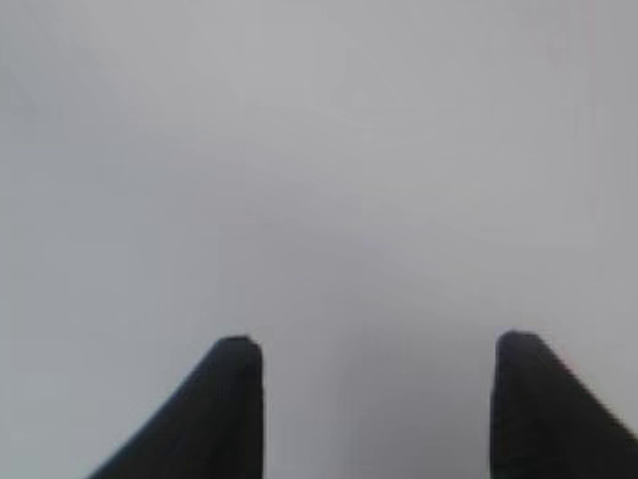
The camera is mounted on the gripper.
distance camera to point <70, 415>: 36.8 cm.
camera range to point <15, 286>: 36.0 cm.
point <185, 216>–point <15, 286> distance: 7.1 cm.
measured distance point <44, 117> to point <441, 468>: 21.1 cm.
